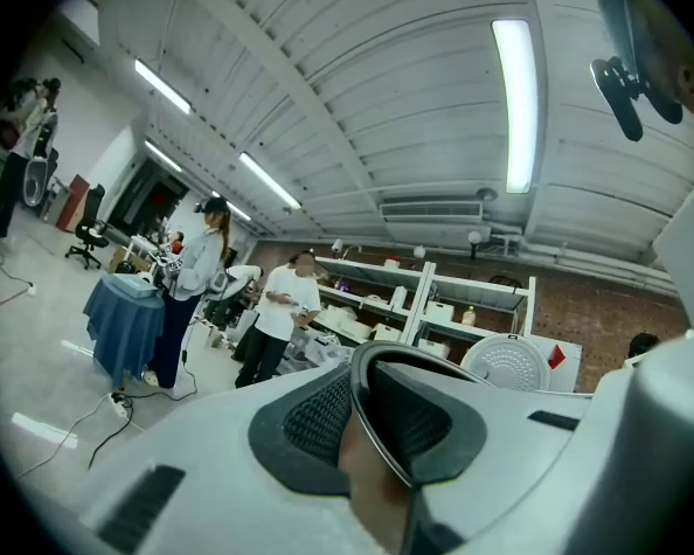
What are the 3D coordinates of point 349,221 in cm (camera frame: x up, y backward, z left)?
(108.0, -330.1, -5.0)

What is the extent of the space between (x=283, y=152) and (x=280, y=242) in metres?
3.051

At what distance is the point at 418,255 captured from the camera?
1853 millimetres

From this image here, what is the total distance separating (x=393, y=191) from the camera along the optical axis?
213.3 centimetres

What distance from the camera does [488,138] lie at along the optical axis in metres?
0.971

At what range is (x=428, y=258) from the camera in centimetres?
236.9

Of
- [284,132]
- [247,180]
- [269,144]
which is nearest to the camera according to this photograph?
[284,132]

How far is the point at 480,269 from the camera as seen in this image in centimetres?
190.1

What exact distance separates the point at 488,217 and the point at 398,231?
120.1cm

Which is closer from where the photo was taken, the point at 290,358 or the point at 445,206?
the point at 445,206

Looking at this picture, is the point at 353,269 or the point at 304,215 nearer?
the point at 353,269

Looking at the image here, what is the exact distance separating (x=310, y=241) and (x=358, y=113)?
3.011m

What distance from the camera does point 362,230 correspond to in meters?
3.400

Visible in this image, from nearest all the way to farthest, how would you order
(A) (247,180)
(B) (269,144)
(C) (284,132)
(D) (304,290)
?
(D) (304,290) → (C) (284,132) → (B) (269,144) → (A) (247,180)

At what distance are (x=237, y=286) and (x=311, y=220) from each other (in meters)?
2.815

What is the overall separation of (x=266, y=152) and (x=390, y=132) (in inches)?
76.44

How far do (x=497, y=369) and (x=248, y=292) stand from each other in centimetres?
389.9

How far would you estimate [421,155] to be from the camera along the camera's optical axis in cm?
148.6

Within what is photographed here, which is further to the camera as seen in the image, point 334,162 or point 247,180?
point 247,180

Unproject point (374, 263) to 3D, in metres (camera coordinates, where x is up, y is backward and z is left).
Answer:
(0.232, -2.872, -0.452)

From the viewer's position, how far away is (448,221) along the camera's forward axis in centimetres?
183.5

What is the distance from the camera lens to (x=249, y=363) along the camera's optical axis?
146.9 cm

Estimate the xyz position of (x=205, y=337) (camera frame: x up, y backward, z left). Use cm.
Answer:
(-74.4, -185.1, 178.8)
